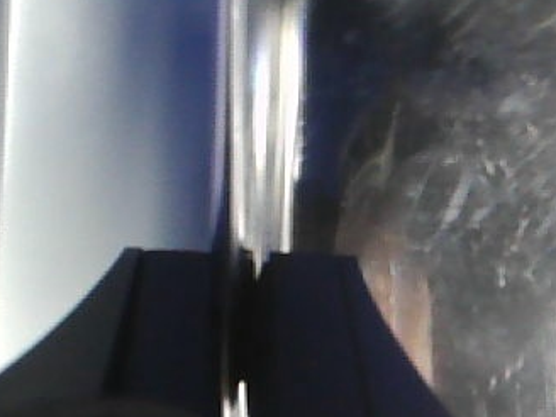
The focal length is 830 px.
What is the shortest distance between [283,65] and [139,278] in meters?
0.057

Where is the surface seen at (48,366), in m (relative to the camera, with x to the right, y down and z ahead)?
(-0.023, 0.016, 0.085)

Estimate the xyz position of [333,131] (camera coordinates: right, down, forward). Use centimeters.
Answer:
(1.0, -1.4, 15.1)

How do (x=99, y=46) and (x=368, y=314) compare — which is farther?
(x=99, y=46)

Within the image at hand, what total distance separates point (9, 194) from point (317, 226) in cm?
6.0

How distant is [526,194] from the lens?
152 mm

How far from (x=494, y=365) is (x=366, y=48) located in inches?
2.35

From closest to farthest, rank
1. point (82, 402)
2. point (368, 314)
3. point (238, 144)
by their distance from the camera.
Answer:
point (82, 402)
point (368, 314)
point (238, 144)

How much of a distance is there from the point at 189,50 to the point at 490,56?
0.055 m

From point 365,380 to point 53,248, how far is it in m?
0.090

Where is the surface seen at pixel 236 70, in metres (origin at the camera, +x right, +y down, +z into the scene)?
(-0.007, -0.024, 0.146)

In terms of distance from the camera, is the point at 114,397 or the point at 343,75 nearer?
the point at 114,397

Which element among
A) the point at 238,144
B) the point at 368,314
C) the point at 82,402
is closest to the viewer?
the point at 82,402

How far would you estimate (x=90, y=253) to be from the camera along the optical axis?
161 mm

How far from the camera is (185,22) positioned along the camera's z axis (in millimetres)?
156

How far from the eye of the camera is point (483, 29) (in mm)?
152

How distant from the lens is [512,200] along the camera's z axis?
0.152 meters

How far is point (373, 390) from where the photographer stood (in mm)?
87

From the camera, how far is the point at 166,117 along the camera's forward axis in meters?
0.159

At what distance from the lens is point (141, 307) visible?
10.0 cm

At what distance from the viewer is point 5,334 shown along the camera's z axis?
16.0cm

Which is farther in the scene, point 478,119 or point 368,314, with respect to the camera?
point 478,119
